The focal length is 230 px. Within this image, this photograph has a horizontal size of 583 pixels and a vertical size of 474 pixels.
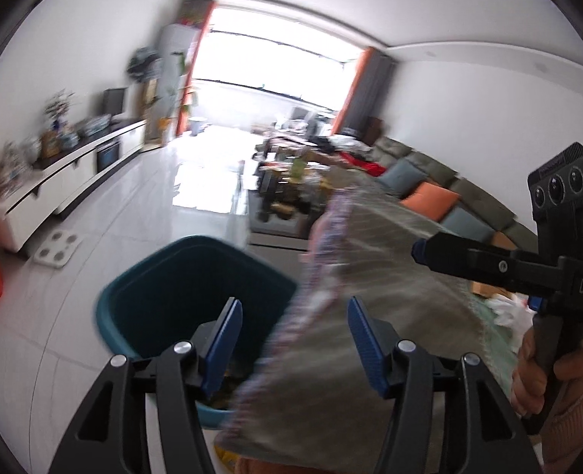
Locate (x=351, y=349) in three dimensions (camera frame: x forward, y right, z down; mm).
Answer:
(143, 41, 76)

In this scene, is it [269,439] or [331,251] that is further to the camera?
[331,251]

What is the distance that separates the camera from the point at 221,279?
0.29m

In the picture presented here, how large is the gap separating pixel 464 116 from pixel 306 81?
3395mm

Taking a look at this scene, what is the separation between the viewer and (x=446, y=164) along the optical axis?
2068 mm

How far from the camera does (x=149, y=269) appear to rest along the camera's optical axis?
0.22 m

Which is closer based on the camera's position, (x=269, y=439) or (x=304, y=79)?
(x=269, y=439)

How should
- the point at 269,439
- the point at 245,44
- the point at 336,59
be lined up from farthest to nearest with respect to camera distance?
1. the point at 336,59
2. the point at 245,44
3. the point at 269,439

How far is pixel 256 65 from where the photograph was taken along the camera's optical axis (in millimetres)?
3756

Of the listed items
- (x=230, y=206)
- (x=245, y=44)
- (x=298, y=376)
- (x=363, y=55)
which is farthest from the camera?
(x=245, y=44)

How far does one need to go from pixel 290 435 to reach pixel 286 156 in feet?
5.85

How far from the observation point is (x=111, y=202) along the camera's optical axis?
52.08 inches

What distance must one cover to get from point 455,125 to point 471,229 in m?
1.43

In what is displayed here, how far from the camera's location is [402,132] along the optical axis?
281.9cm

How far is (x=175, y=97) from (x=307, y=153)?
2.08 metres

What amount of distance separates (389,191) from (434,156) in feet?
2.93

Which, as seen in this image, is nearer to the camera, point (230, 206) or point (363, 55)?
point (230, 206)

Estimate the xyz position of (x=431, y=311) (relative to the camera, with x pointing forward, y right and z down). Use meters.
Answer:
(0.194, 0.139, 0.073)

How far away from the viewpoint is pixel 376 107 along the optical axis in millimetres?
3287

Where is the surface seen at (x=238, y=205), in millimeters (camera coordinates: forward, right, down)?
(1836, -423, -248)

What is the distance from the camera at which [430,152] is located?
7.602 feet

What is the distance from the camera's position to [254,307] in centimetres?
28.9

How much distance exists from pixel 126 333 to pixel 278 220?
2.978ft
